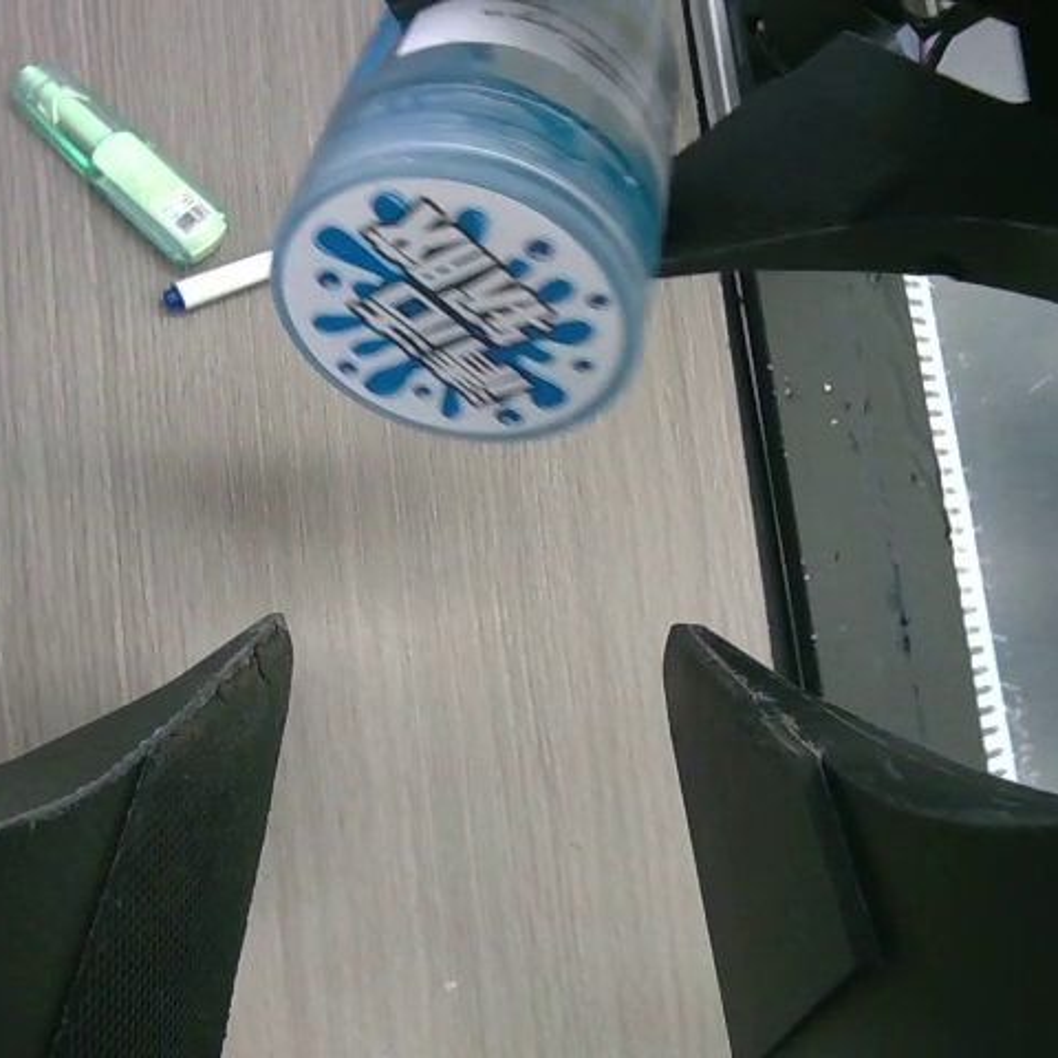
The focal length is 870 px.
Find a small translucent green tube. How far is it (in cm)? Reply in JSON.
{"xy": [122, 181], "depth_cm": 30.5}
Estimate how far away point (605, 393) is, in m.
0.15
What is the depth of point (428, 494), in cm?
35.0
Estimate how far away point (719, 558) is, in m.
0.41
